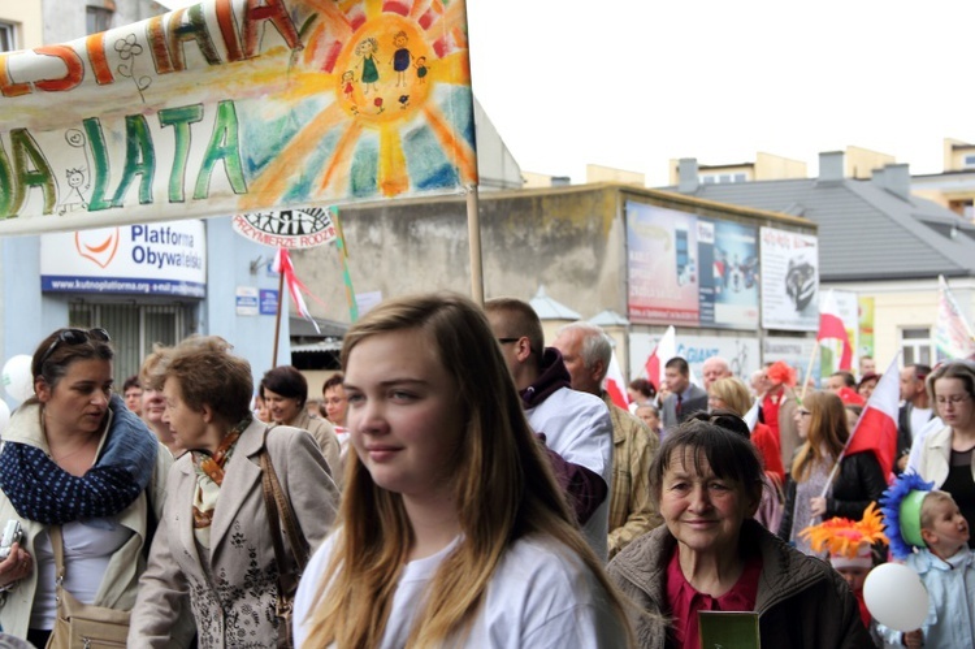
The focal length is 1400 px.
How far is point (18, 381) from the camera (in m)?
7.61
